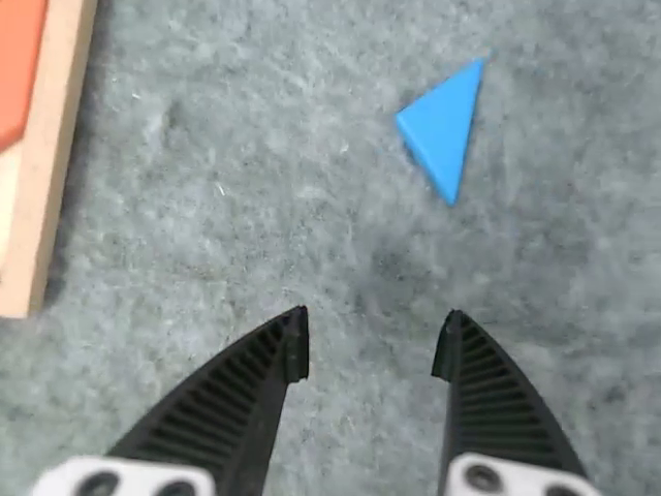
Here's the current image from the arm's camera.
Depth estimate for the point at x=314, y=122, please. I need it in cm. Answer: 15.4 cm
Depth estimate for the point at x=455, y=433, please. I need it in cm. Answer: 8.6 cm
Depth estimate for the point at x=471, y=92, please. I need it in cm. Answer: 15.0 cm
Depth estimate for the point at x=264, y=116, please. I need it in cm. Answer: 15.3 cm
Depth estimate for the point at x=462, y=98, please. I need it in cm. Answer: 15.0 cm
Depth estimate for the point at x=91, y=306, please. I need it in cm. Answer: 15.3 cm
